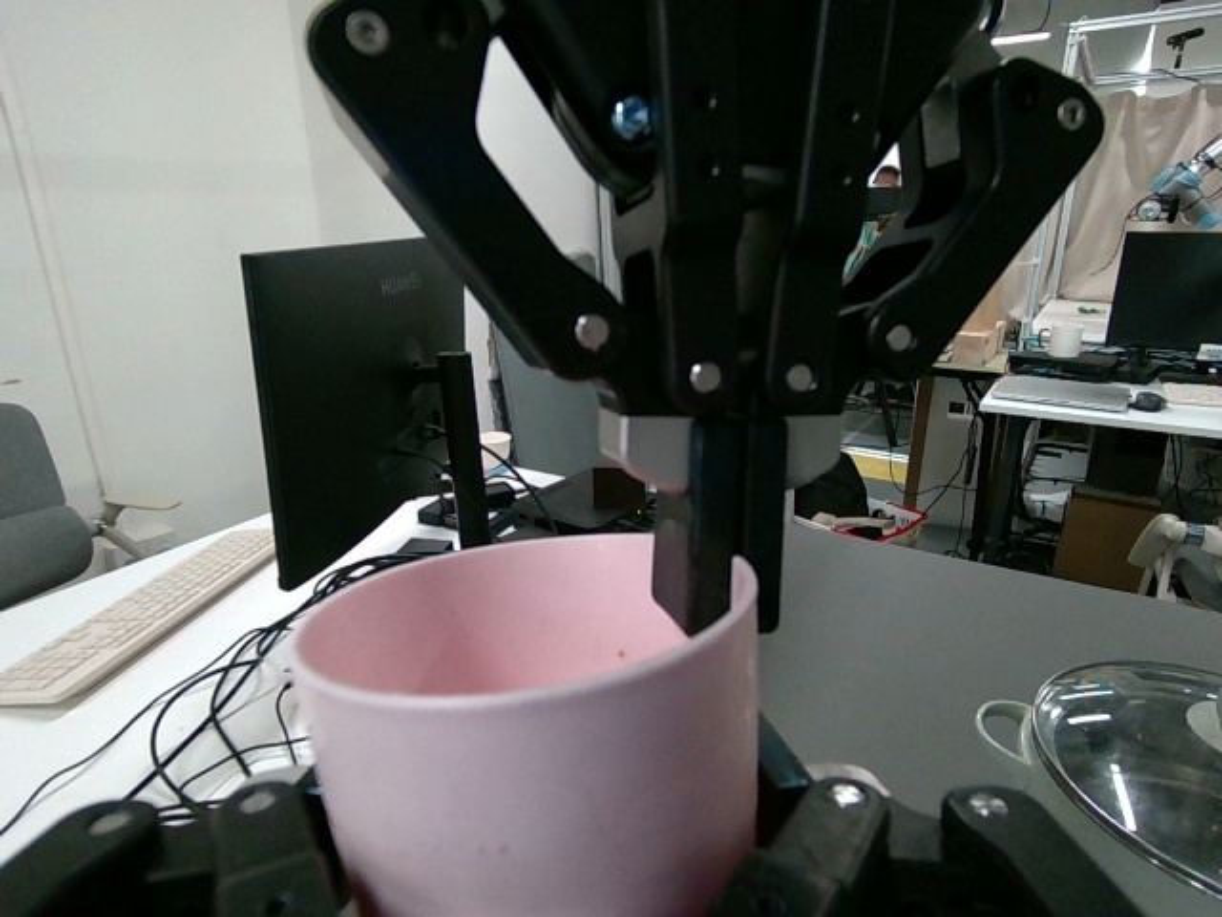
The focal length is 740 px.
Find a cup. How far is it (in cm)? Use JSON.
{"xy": [537, 753], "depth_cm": 8.8}
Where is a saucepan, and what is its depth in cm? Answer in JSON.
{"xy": [1117, 753], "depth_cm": 48.0}
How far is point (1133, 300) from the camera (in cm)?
212.1
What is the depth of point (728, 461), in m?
0.135
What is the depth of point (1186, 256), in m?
2.051
